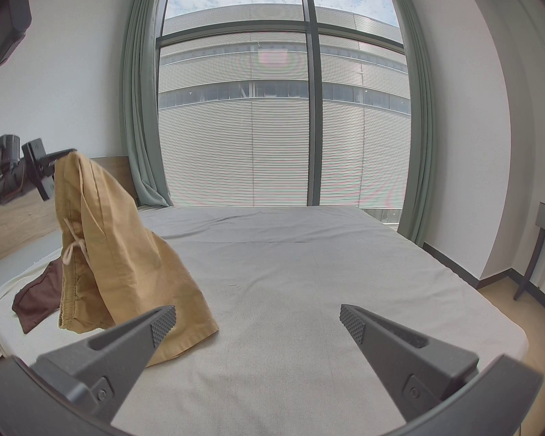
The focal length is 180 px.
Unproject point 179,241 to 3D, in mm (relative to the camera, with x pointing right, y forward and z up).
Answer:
(-444, 778, -114)

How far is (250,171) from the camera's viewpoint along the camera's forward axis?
1506 mm

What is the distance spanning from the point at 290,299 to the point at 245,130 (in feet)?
4.508

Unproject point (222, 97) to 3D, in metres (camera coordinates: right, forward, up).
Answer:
(-0.411, 1.296, 1.029)

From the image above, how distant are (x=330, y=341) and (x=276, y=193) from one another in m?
1.351

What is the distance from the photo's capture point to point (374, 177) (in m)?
1.482

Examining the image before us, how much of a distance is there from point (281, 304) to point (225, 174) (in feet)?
4.208

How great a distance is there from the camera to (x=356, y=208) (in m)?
1.437

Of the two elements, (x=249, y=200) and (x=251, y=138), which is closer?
(x=251, y=138)

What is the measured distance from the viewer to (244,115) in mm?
1364

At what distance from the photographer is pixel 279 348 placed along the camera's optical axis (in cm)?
31.9

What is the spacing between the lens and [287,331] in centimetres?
36.0

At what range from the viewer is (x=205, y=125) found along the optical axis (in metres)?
1.345

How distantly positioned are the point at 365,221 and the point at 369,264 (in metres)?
0.570

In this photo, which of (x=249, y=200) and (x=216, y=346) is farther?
(x=249, y=200)

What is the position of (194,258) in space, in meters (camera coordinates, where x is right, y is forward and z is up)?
(-0.304, 0.650, -0.159)

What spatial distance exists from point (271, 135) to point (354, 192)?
2.887 ft

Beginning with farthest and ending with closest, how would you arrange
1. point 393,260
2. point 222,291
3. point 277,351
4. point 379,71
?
point 379,71
point 393,260
point 222,291
point 277,351

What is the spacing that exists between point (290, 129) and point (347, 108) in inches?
21.06

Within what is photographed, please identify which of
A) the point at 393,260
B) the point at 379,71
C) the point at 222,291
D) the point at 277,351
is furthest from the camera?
the point at 379,71

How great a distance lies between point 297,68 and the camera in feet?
4.215

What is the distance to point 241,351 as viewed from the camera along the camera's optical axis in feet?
1.018

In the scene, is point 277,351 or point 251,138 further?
point 251,138
